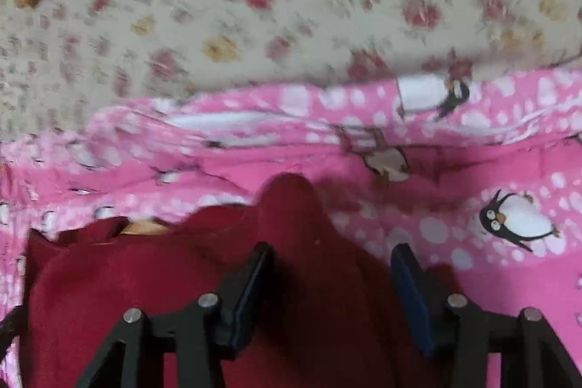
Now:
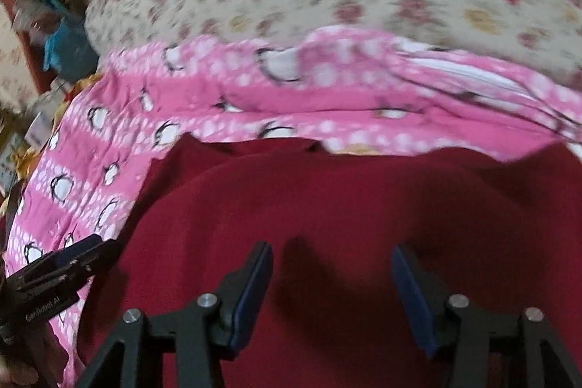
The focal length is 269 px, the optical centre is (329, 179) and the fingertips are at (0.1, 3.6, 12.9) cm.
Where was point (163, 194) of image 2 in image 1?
[37, 280]
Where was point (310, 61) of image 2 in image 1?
[98, 147]
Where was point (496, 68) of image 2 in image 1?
[229, 105]
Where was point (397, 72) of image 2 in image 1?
[156, 138]
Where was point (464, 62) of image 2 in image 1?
[197, 112]
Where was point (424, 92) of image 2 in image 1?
[183, 150]
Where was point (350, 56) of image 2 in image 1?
[116, 136]
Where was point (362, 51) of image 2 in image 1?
[122, 129]
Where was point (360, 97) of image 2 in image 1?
[141, 169]
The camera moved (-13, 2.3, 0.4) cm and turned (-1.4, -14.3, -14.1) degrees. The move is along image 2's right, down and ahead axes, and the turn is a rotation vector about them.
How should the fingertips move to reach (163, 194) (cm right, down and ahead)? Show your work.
Match in image 1: (37, 280)
Lens distortion: too large to triangulate
Estimated depth ≈ 19.1 cm
Right of the camera ≈ -13.7 cm
Down from the camera ≈ 1.3 cm
From the fingertips = (right, down, depth) - fingertips = (-13.7, 1.3, 19.1) - (0.1, 3.6, 12.9) = (-13.8, -2.3, 6.2) cm
Would closing now pinch that exact spot? no
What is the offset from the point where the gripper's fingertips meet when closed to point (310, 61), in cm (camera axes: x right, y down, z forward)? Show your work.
Match in image 1: (98, 147)
Lens distortion: too large to triangulate
Estimated depth ≈ 21.1 cm
Right of the camera ≈ -1.6 cm
Down from the camera ≈ -10.0 cm
From the fingertips = (right, down, depth) - fingertips = (-1.6, -10.0, 21.1) - (0.1, 3.6, 12.9) = (-1.7, -13.6, 8.2) cm
Would closing now pinch that exact spot? no
